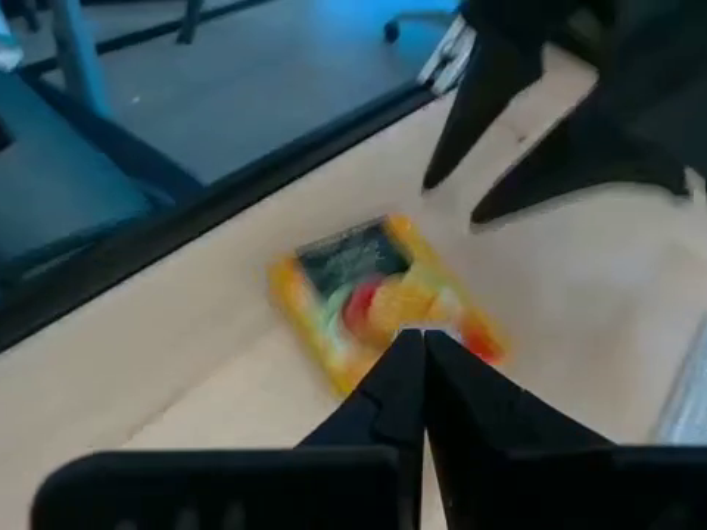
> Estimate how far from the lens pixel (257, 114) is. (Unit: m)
It's roughly 1.133 m from the lens.
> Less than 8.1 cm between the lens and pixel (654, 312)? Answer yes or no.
No
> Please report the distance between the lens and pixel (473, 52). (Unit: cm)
15.6 cm, roughly.
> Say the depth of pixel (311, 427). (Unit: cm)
14.6 cm or so.
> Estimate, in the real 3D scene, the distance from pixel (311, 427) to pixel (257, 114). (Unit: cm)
I get 108.6 cm.
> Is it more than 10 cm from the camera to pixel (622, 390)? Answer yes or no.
Yes
